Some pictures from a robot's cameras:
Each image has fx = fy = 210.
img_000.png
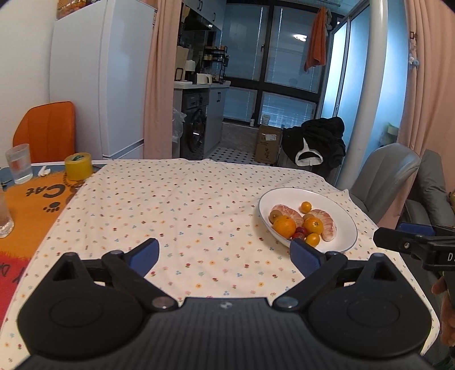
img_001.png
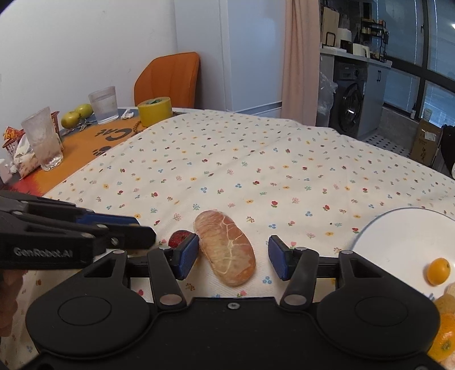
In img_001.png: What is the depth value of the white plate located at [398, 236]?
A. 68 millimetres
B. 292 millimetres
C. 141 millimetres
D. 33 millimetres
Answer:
C
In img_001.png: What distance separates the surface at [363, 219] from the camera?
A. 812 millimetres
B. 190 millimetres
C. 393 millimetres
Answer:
B
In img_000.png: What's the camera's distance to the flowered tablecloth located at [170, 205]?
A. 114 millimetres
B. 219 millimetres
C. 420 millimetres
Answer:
C
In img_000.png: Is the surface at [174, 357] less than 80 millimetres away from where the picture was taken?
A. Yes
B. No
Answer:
A
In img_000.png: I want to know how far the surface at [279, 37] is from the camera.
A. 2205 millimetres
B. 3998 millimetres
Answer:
A
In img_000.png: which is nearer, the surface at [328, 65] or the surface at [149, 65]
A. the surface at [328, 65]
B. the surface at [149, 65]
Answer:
B
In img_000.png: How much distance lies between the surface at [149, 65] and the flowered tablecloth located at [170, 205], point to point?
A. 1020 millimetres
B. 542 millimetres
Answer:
A
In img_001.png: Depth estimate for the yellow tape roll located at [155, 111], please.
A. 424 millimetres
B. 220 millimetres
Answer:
A
